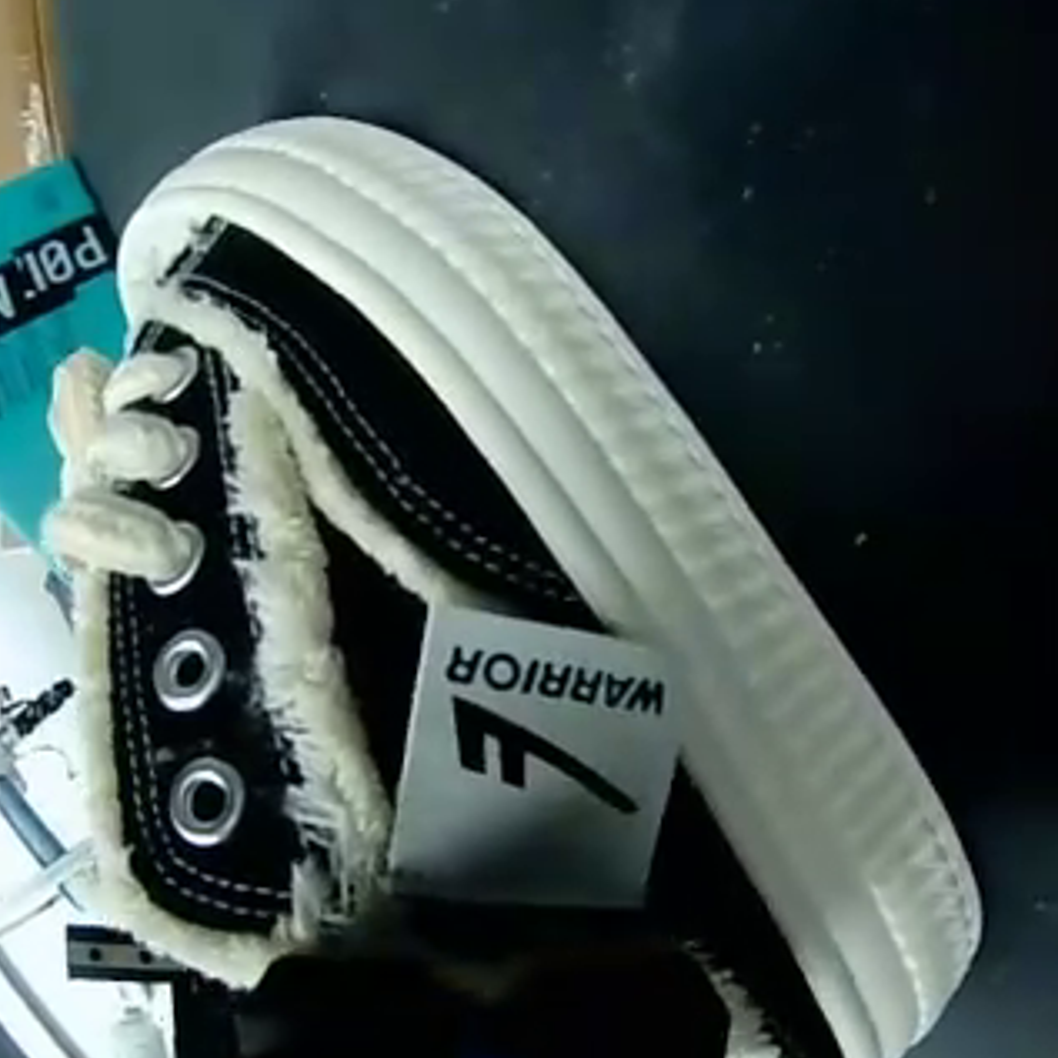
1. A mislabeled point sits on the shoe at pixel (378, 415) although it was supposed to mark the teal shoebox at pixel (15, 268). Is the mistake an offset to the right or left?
right
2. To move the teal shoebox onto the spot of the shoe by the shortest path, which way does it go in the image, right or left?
right
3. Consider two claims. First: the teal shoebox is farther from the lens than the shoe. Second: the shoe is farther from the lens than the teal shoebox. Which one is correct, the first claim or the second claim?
the first claim
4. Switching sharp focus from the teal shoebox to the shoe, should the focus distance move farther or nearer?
nearer
